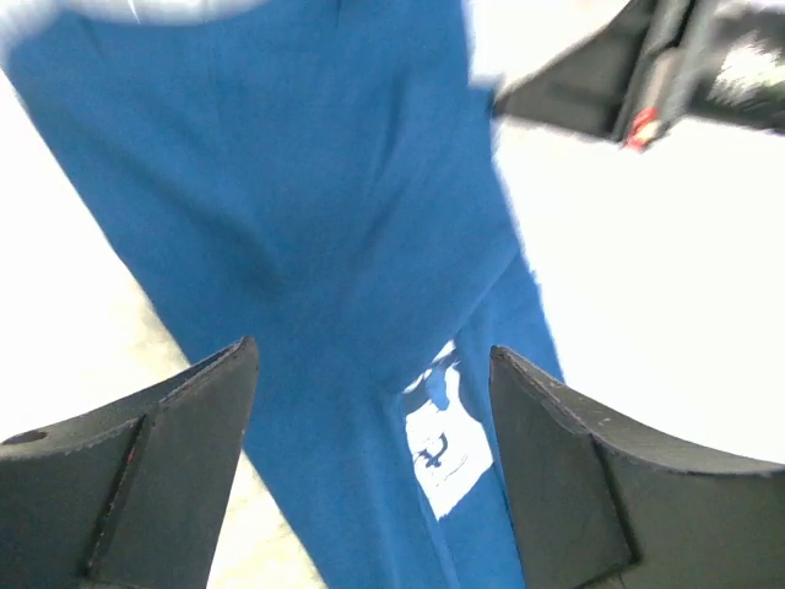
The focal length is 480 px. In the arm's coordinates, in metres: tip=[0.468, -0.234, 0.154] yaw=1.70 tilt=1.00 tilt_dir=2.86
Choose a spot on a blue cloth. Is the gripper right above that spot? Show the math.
Blue cloth: pixel (279, 160)
Spot straight below the gripper: (258, 329)
Gap right in the picture: about 0.008 m
Gap up in the picture: about 0.091 m
Picture right, in the arm's axes = (cos(yaw), sin(yaw)) = (cos(1.70), sin(1.70)) = (-0.129, 0.992)
Picture up, in the arm's axes = (-sin(yaw), cos(yaw)) = (-0.992, -0.129)
Move = gap right * picture right + gap up * picture up = 0.008 * (-0.129, 0.992) + 0.091 * (-0.992, -0.129) = (-0.091, -0.004) m
Target = tip + move = (0.468, -0.234) + (-0.091, -0.004) = (0.377, -0.238) m
Distance to move = sqrt((-0.091)^2 + (-0.004)^2) = 0.091 m
Lined up (within 0.02 m)? 0.091 >= 0.02, so no
